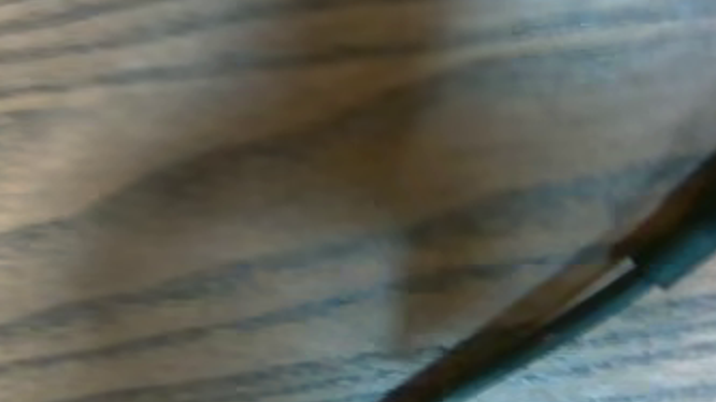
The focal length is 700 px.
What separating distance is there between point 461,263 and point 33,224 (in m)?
0.070

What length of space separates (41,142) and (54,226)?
0.047 feet

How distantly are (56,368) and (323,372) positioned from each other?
4.9cm

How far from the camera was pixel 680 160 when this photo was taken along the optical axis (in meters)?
0.104

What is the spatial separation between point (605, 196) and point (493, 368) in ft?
0.101

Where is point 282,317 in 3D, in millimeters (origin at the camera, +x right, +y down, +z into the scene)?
(-13, 19, 113)

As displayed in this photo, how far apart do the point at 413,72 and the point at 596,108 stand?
0.025 metres

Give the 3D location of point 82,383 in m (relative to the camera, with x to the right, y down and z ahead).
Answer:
(-0.050, 0.033, 0.119)

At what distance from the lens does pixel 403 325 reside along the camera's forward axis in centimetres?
11.3

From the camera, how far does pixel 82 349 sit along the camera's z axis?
0.385 ft

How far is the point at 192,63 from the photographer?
0.104 metres

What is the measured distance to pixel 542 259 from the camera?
0.109m

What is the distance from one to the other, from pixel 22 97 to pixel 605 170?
0.290 feet

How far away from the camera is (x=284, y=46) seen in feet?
0.335

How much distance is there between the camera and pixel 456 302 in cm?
11.1

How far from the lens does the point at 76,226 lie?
111mm

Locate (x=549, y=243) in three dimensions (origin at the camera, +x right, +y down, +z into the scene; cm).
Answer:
(2.7, 0.6, 10.8)

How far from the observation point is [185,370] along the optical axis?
117 mm
